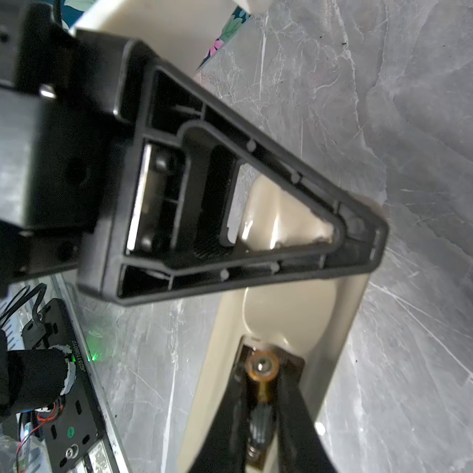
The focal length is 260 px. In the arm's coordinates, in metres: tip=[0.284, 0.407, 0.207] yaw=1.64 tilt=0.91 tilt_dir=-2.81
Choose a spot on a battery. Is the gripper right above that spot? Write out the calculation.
Battery: at (260, 384)
Spot straight below the gripper: (259, 379)
Error right in the picture ≈ 0.003 m
Error up in the picture ≈ 0.000 m
Picture right, in the arm's axes = (cos(yaw), sin(yaw)) = (cos(1.64), sin(1.64)) = (-0.069, 0.998)
Picture up, in the arm's axes = (-sin(yaw), cos(yaw)) = (-0.998, -0.069)
Move = error right * picture right + error up * picture up = 0.003 * (-0.069, 0.998) + 0.000 * (-0.998, -0.069) = (0.000, 0.003) m
Goal = tip + move = (0.284, 0.407) + (0.000, 0.003) = (0.284, 0.410) m
Distance to move = sqrt(0.000^2 + 0.003^2) = 0.003 m
Lined up (within 0.02 m)? 0.003 < 0.02, so yes
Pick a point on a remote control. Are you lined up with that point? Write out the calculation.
Remote control: at (296, 315)
Spot straight below the gripper: (259, 379)
Error right in the picture ≈ 0.015 m
Error up in the picture ≈ 0.019 m
Picture right, in the arm's axes = (cos(yaw), sin(yaw)) = (cos(1.64), sin(1.64)) = (-0.069, 0.998)
Picture up, in the arm's axes = (-sin(yaw), cos(yaw)) = (-0.998, -0.069)
Move = error right * picture right + error up * picture up = 0.015 * (-0.069, 0.998) + 0.019 * (-0.998, -0.069) = (-0.020, 0.014) m
Goal = tip + move = (0.284, 0.407) + (-0.020, 0.014) = (0.264, 0.421) m
Distance to move = sqrt((-0.020)^2 + 0.014^2) = 0.024 m
Lined up (within 0.02 m)? 0.024 >= 0.02, so no
